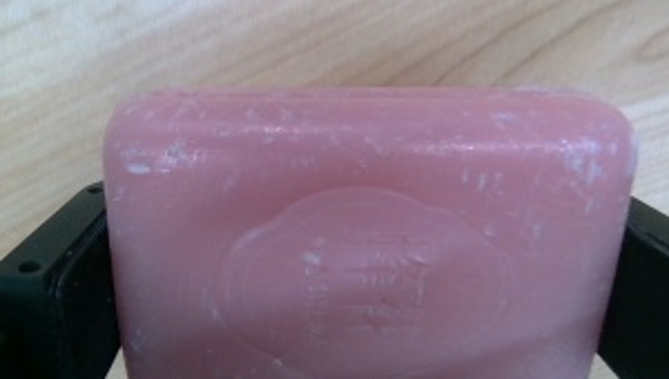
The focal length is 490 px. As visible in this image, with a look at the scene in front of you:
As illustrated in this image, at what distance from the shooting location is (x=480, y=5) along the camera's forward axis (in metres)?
0.107

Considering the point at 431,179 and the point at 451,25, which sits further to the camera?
the point at 451,25

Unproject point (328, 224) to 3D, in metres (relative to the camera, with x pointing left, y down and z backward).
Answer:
(0.001, 0.005, -0.065)

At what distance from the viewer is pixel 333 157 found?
0.062 meters

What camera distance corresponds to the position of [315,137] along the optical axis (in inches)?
2.41

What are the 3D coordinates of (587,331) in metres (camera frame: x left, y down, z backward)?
(-0.038, 0.021, -0.075)

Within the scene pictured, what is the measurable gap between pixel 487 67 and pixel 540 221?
55mm

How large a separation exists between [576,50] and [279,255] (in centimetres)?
8.5

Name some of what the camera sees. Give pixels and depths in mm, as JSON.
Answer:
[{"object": "pink soap", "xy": [369, 261], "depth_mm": 67}]

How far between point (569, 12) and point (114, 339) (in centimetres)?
11.2

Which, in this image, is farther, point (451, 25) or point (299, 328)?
point (451, 25)

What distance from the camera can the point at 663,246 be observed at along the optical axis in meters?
0.071

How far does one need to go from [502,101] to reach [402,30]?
0.048 m

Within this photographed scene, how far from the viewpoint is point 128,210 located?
0.065 metres

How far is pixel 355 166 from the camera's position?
62 mm

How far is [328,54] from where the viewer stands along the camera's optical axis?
10.8cm

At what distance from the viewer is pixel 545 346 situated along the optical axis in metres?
0.074
